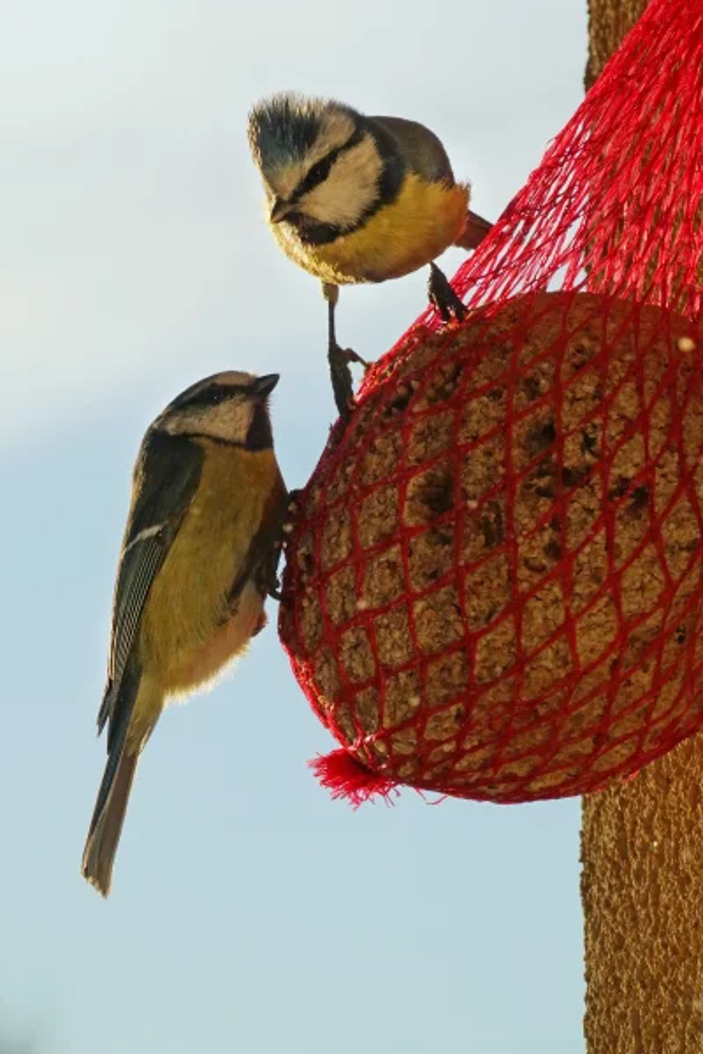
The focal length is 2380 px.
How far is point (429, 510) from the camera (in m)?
0.405
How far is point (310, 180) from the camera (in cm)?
48.6
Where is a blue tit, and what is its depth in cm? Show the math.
Pixel: (185, 573)
Endpoints: (97, 886), (245, 373)
Span in the image = √((245 − 97)² + (886 − 373)²) = 534 px
Actual span ≈ 11.2 cm
Distance = focal length × actual span ÷ span in the image = 2380 × 11.2 ÷ 534 = 49.9 cm
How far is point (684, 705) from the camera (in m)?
0.413
